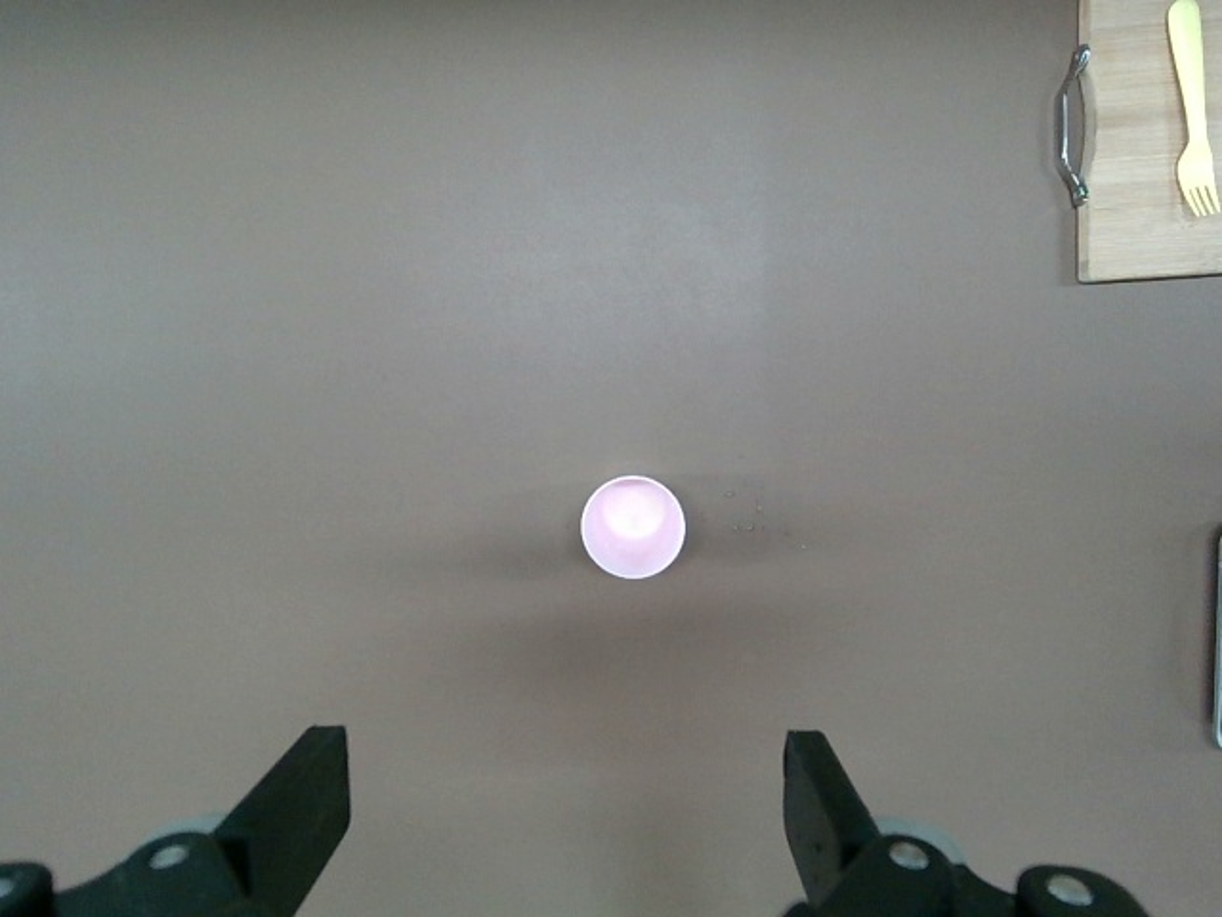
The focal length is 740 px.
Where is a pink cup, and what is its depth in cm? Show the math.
Location: (634, 526)
Edges: (581, 527), (684, 527)
Size in pixels = 684 − 581 = 103 px
True size ≈ 8.0 cm
Distance = focal length × true size ÷ size in pixels = 740 × 8.0 ÷ 103 = 57.5 cm
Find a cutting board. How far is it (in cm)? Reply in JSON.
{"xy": [1138, 230], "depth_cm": 57.3}
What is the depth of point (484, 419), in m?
0.618
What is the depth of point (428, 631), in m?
0.644
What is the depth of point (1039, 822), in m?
0.653
